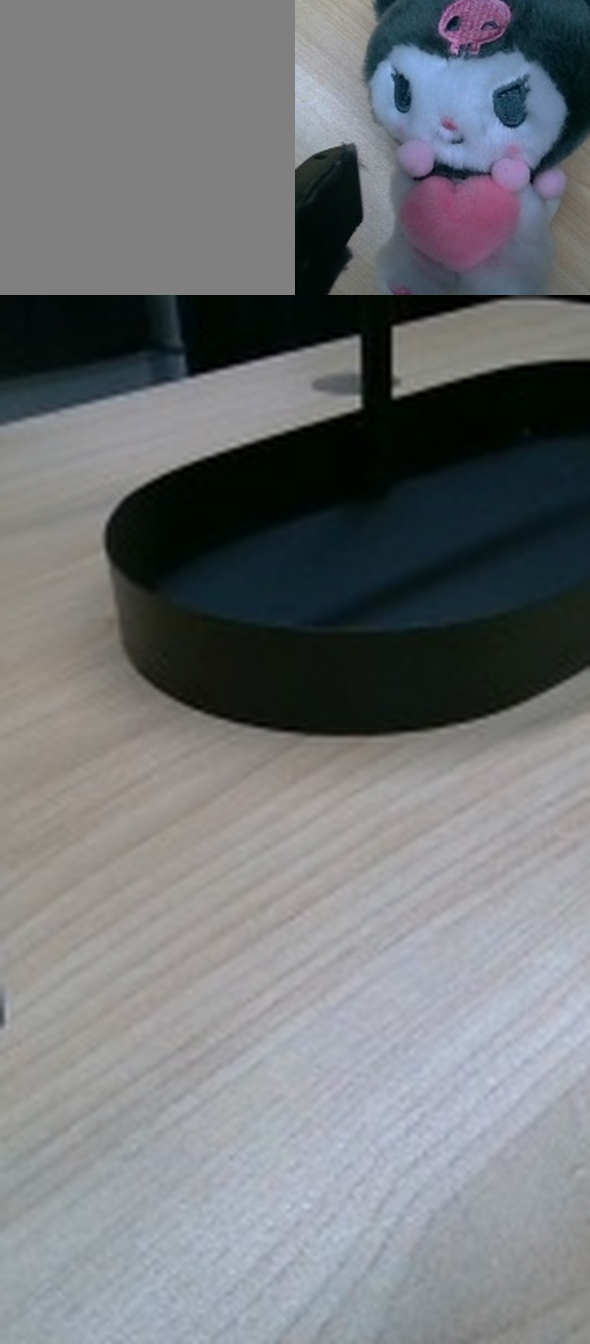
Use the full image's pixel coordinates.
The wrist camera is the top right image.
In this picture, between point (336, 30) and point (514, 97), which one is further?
point (336, 30)

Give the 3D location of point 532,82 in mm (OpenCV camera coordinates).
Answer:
(21, -15, 82)

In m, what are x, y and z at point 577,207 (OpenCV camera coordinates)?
(0.053, 0.024, 0.134)

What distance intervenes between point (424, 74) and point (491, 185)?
0.03 meters

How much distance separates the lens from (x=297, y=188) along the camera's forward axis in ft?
0.25

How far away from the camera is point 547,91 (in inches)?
3.27

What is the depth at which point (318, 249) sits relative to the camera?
7.5cm

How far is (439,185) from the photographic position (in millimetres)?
93

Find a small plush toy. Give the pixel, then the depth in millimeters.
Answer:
(476, 119), 88 millimeters

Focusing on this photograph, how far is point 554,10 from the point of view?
8.5 cm

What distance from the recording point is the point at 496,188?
9.1 cm

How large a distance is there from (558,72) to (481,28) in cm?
2.2

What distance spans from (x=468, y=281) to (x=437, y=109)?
0.04 meters

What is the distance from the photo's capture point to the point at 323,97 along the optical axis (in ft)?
0.47

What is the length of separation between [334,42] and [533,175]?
0.09 metres

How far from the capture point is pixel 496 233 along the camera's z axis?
8.9 centimetres

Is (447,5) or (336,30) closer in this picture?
(447,5)

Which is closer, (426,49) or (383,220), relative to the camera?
(426,49)
